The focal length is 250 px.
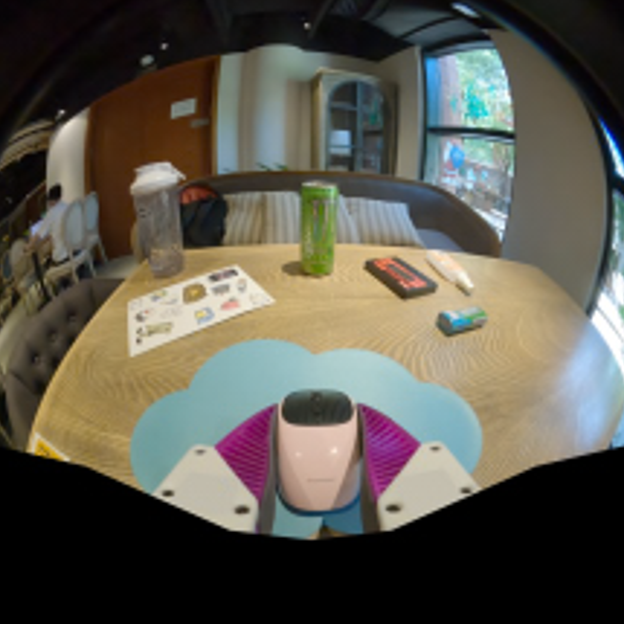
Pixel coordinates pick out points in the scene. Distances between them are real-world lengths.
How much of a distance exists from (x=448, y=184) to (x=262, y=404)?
2270mm

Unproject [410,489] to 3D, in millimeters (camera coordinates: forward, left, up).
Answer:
(66, -34, -61)

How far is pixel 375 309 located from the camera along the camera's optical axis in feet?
1.136

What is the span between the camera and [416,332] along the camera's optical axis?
0.305m

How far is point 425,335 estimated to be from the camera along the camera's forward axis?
30.0cm

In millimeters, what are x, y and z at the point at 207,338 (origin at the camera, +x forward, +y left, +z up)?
(289, 126, -32)

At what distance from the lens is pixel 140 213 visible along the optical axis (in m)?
0.340

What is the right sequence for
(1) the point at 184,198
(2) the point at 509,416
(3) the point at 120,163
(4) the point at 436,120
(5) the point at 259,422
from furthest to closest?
(3) the point at 120,163 > (4) the point at 436,120 > (1) the point at 184,198 > (2) the point at 509,416 > (5) the point at 259,422

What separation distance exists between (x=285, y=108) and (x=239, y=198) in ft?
5.470

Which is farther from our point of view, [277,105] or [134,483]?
[277,105]

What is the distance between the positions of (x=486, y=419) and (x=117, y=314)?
51.8 centimetres

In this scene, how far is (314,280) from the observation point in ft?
1.350

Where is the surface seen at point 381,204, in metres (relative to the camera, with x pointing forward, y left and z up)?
(1.235, -0.372, 0.572)

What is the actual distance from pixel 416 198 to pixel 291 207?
0.735 meters

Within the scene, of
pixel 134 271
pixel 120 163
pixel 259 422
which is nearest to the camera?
pixel 259 422

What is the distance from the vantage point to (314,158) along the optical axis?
2.210m

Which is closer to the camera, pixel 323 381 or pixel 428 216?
pixel 323 381

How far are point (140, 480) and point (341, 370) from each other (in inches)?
8.77

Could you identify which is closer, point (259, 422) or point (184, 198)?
point (259, 422)

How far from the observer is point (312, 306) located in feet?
1.147

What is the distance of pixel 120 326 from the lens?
298 millimetres

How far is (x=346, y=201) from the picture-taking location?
4.161ft

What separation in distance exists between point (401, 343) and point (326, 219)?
0.214 m
